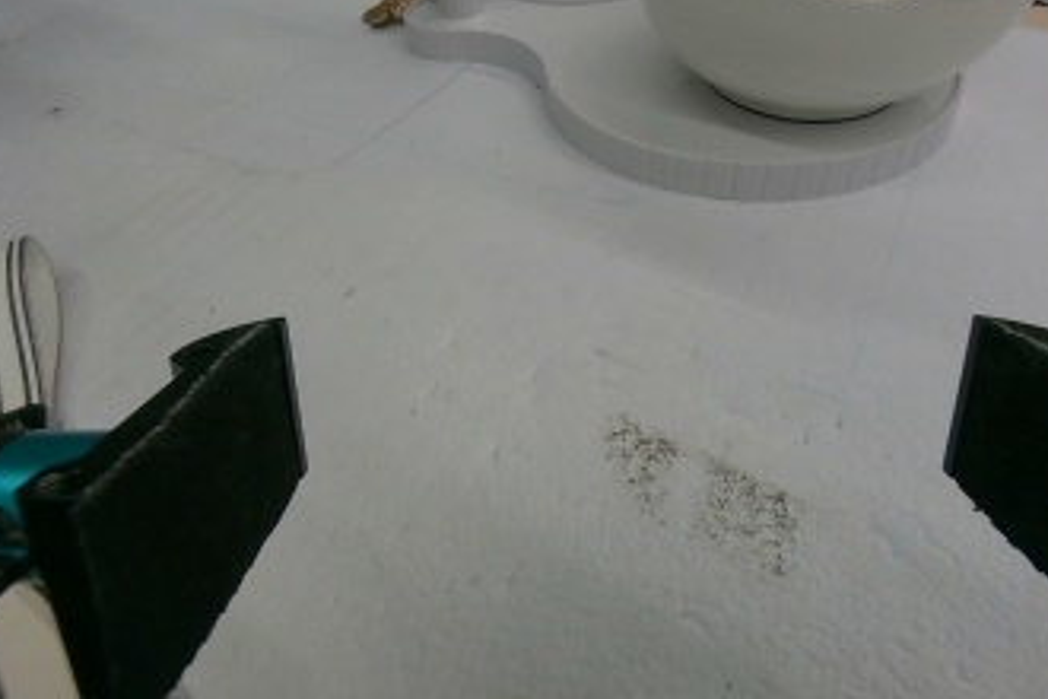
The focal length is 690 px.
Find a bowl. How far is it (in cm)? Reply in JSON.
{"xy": [824, 23], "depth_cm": 20.1}
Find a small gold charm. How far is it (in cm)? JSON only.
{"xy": [382, 14], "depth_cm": 36.8}
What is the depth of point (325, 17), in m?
0.387
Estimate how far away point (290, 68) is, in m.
0.344
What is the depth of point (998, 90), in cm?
28.1
